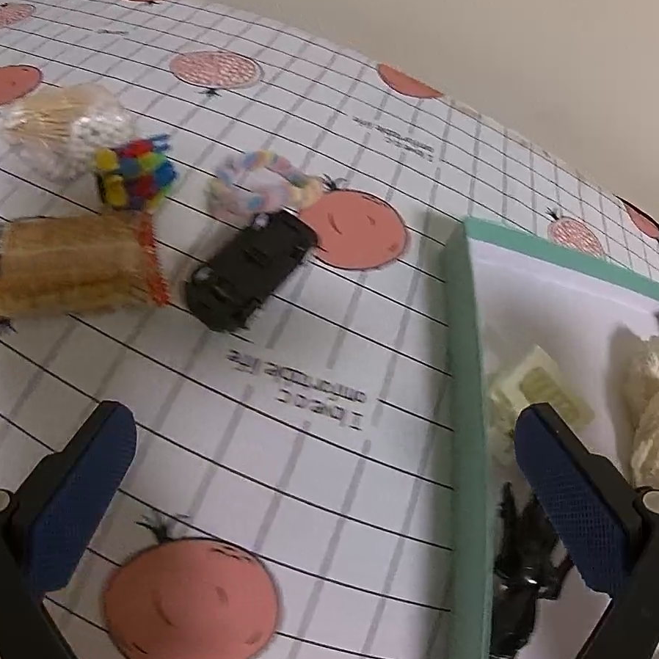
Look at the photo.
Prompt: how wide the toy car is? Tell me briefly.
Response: Probably around 3.2 centimeters.

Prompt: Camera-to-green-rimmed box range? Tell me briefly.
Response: Roughly 27.7 centimeters.

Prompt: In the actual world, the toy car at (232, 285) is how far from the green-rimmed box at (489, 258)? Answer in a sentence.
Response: My estimate is 16.8 centimeters.

